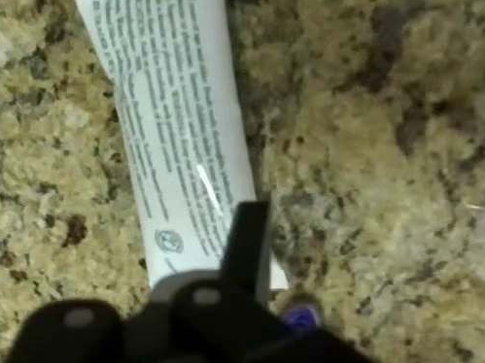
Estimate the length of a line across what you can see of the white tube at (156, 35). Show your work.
True span ≈ 4.4 cm
Endpoints: (92, 45), (227, 24)
Span in the image = √((227 − 92)² + (45 − 24)²) = 137 px
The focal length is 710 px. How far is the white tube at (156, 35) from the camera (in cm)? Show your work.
Distance from the camera = focal length × true span / span in the image = 710 × 4.4 / 137 = 22.8 cm
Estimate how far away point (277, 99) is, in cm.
23.9
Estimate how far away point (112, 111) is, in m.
0.255
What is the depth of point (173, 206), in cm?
23.3
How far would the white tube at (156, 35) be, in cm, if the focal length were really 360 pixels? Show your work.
Distance from the camera = focal length × true span / span in the image = 360 × 4.4 / 137 = 11.6 cm
